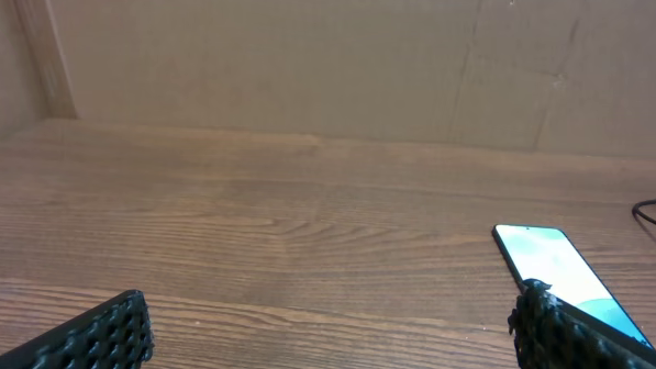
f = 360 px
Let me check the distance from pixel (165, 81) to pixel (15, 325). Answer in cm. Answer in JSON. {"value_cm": 42.6}
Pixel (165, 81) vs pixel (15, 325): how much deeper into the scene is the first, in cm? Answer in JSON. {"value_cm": 31.8}
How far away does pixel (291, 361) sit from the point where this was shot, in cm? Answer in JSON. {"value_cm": 25.9}
